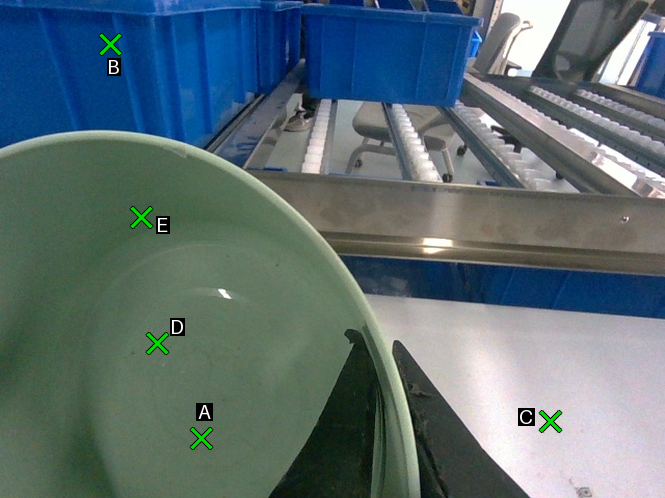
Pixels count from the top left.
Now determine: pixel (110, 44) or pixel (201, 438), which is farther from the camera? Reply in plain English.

Between pixel (201, 438) and pixel (110, 44), the one that lies farther from the camera is pixel (110, 44).

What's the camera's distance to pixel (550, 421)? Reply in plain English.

The depth of pixel (550, 421) is 43.7 centimetres.

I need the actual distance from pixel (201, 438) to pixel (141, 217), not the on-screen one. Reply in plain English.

From pixel (201, 438) to pixel (141, 217) it is 6.2 centimetres.

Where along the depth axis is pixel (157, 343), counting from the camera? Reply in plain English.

From the viewpoint of this photo, pixel (157, 343) is 11.6 centimetres away.

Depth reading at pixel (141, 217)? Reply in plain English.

Relative to the camera, pixel (141, 217) sits at a depth of 10.3 centimetres.

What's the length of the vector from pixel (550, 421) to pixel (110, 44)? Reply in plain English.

The real-world distance between pixel (550, 421) and pixel (110, 44) is approximately 56.9 centimetres.

